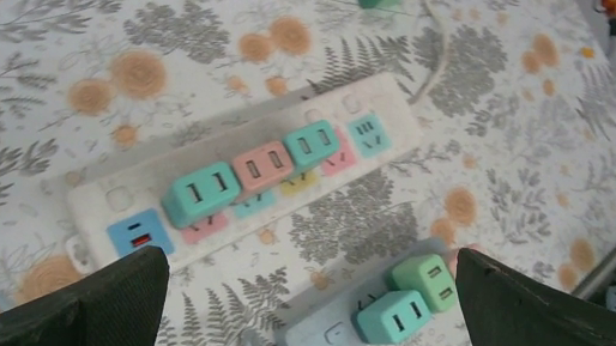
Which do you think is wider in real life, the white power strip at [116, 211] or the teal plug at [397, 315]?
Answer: The white power strip
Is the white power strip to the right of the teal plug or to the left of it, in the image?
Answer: Left
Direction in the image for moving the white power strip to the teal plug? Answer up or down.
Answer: Down
